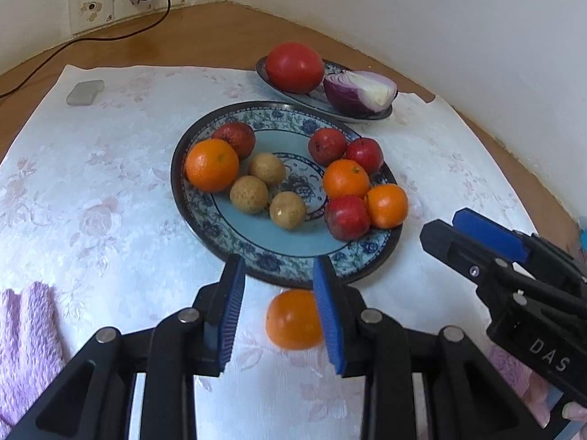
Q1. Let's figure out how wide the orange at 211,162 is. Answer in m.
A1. 0.034 meters

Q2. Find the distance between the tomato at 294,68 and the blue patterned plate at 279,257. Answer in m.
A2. 0.201 meters

